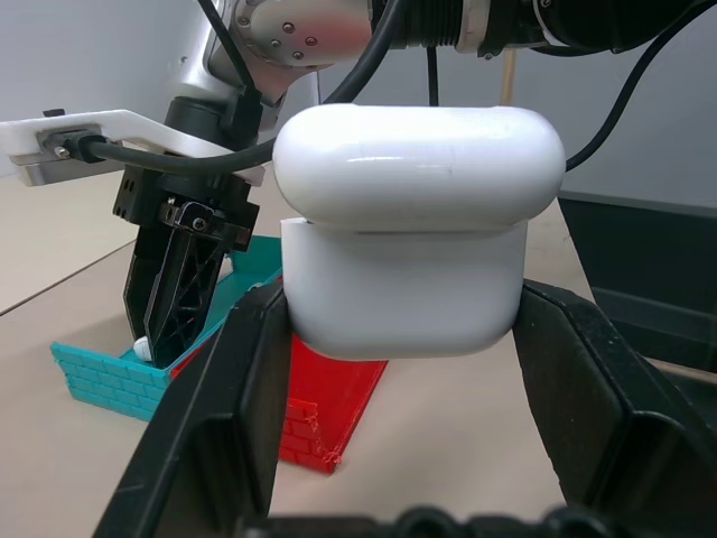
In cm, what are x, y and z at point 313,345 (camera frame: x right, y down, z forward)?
(-0.9, 1.6, 9.1)

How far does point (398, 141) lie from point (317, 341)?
43 mm

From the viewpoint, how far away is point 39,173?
161mm

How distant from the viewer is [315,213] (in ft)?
0.24

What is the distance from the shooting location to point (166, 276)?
0.682ft

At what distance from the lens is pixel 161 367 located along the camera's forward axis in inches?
8.65

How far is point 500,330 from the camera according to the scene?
3.54 inches

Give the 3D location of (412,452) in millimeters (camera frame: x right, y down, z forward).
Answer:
(23, 76, 184)

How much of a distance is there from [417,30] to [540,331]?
180 millimetres

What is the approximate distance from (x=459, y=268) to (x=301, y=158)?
0.04 metres

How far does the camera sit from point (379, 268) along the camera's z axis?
0.277 ft

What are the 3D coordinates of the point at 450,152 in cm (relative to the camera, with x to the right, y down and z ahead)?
(1.5, -1.8, 7.0)

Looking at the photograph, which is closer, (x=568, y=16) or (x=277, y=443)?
(x=277, y=443)

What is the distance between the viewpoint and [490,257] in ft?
0.28

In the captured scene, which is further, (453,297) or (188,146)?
(188,146)

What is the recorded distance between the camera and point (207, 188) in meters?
0.20

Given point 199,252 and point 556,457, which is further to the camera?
point 199,252

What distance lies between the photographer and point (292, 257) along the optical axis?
0.286 ft

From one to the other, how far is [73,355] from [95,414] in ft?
0.10

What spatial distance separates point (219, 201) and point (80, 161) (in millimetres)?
59

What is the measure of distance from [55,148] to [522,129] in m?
0.17
